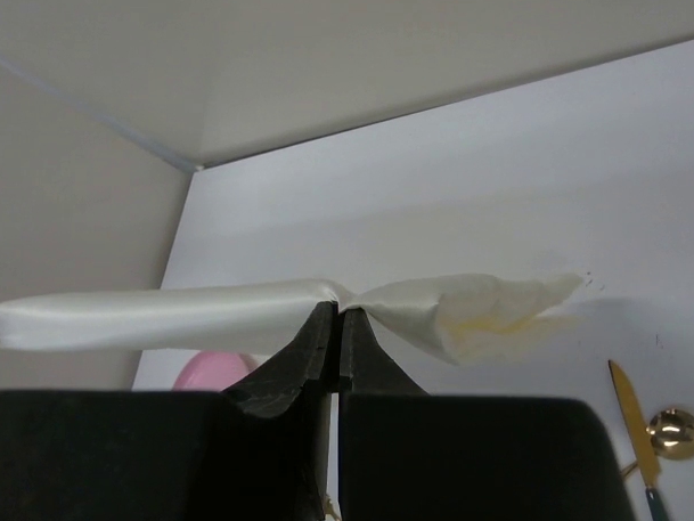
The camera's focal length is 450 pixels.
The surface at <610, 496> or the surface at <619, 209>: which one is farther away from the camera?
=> Of the surface at <610, 496> and the surface at <619, 209>, the one with the larger depth is the surface at <619, 209>.
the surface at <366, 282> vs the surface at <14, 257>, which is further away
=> Of the surface at <366, 282> and the surface at <14, 257>, the more distant from the viewpoint is the surface at <14, 257>.
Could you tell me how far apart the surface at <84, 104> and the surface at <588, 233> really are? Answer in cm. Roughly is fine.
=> A string stretched from the surface at <84, 104> to the surface at <588, 233> would measure 87 centimeters.
